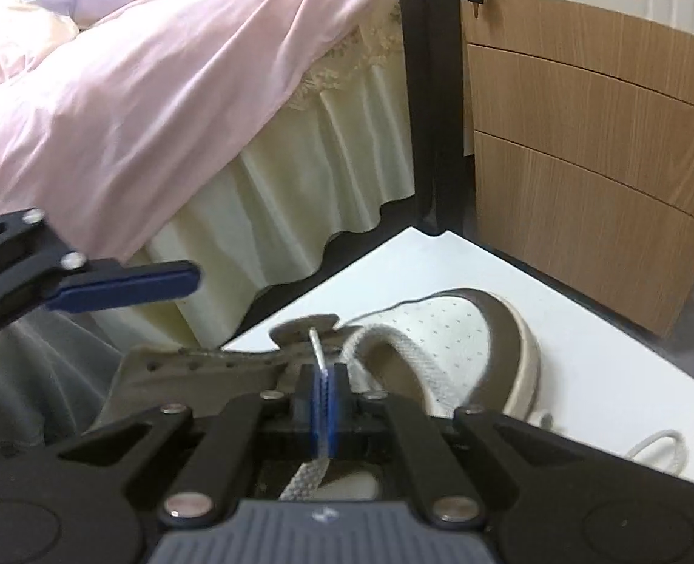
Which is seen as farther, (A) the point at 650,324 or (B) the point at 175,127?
(A) the point at 650,324

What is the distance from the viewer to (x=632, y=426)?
20.8 centimetres

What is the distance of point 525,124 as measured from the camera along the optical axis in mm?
580

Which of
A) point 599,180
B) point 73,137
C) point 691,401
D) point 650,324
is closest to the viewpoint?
point 691,401

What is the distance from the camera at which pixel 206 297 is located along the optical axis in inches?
22.62

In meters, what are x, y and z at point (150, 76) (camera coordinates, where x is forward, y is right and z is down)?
(0.429, -0.214, -0.226)

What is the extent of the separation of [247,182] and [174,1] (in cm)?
27.4

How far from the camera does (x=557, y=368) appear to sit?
0.24 meters

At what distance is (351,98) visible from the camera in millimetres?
621

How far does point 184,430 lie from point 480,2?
58.8 centimetres

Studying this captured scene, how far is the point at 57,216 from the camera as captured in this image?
0.41 metres

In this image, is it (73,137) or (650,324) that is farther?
(650,324)

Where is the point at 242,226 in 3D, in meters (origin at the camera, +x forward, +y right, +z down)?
(0.592, -0.139, -0.074)

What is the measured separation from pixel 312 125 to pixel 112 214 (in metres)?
0.29

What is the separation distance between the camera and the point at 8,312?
93mm

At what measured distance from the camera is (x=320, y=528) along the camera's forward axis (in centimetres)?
5.1

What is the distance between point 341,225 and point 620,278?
1.503 ft

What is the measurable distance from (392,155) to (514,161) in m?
0.20

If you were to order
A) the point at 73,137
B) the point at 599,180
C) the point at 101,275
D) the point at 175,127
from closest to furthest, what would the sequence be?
the point at 101,275, the point at 73,137, the point at 175,127, the point at 599,180

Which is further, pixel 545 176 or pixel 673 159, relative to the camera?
pixel 545 176

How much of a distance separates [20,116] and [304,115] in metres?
0.37

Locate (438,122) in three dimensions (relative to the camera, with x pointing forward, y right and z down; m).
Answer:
(0.291, 0.063, -0.107)

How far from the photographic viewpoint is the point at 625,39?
0.38 meters
